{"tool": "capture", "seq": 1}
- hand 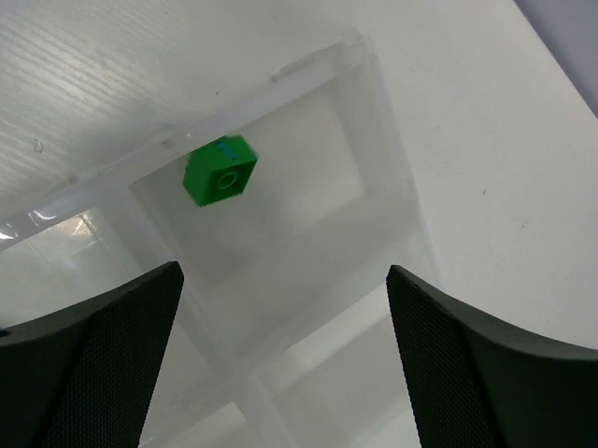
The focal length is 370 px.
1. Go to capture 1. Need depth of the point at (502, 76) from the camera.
32.6 centimetres
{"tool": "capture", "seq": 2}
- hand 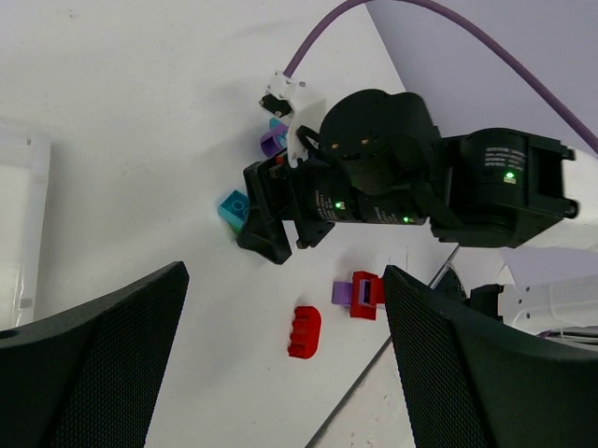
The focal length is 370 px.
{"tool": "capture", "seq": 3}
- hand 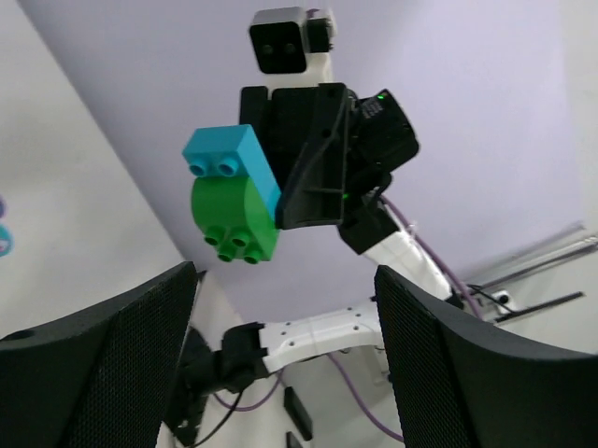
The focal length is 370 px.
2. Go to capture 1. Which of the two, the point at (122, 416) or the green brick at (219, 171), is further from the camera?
the green brick at (219, 171)
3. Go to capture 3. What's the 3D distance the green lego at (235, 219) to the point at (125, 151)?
63.8 centimetres
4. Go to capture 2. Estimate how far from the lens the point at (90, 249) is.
34.4 centimetres
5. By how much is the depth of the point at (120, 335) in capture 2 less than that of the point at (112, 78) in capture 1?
10.9 centimetres
